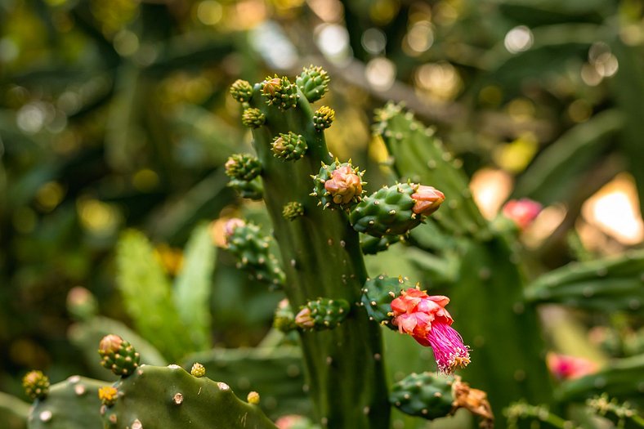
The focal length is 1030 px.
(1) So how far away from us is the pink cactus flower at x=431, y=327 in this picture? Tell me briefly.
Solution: The pink cactus flower at x=431, y=327 appears at a camera distance of 38.4 centimetres.
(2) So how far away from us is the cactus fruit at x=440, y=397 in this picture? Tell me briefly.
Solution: The cactus fruit at x=440, y=397 appears at a camera distance of 44.1 centimetres.
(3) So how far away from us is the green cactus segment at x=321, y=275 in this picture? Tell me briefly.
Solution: The green cactus segment at x=321, y=275 appears at a camera distance of 43.5 centimetres.
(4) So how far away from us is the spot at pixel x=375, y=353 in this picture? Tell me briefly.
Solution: The spot at pixel x=375, y=353 appears at a camera distance of 44.3 centimetres.
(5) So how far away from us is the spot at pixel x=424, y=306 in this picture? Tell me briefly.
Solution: The spot at pixel x=424, y=306 appears at a camera distance of 38.8 centimetres.
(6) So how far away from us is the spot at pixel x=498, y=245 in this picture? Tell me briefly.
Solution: The spot at pixel x=498, y=245 appears at a camera distance of 58.2 centimetres.
